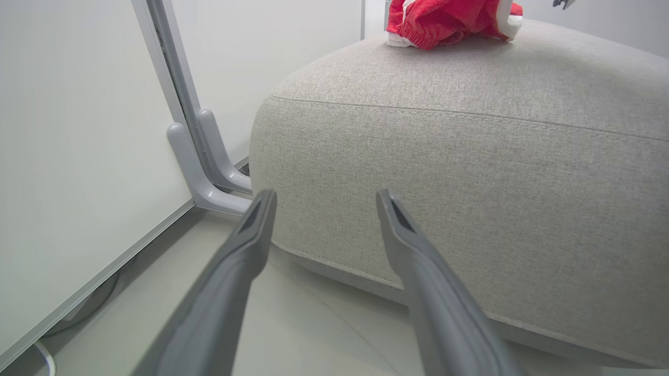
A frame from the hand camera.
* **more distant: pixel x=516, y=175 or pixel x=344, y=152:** pixel x=344, y=152
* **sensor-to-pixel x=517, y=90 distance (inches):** 9
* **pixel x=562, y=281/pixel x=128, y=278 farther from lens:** pixel x=128, y=278
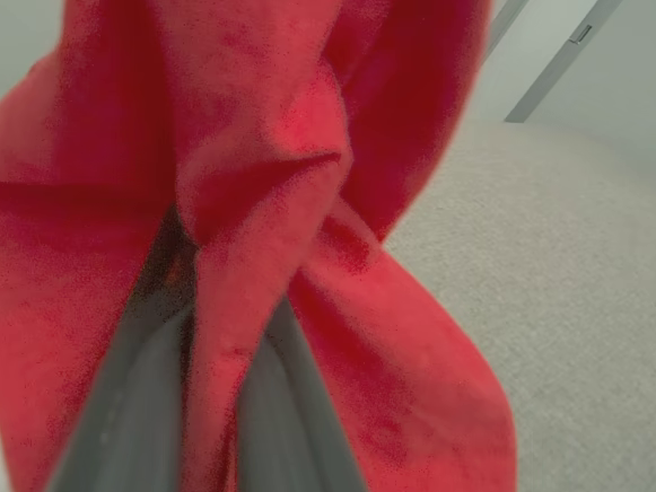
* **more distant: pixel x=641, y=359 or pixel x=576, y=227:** pixel x=576, y=227
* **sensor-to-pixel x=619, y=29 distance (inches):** 44
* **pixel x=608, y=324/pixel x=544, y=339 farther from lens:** pixel x=608, y=324
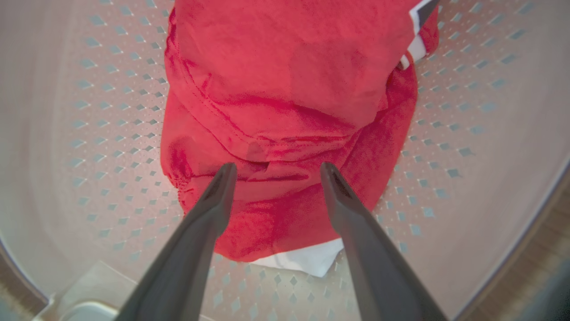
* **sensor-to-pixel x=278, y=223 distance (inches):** 6
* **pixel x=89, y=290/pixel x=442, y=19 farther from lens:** pixel x=442, y=19
